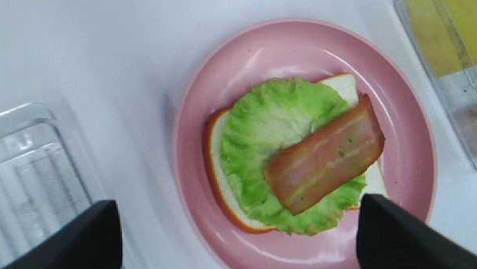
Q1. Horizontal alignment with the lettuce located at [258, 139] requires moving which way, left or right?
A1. Right

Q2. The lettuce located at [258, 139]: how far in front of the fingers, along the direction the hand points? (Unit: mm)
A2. About 158 mm

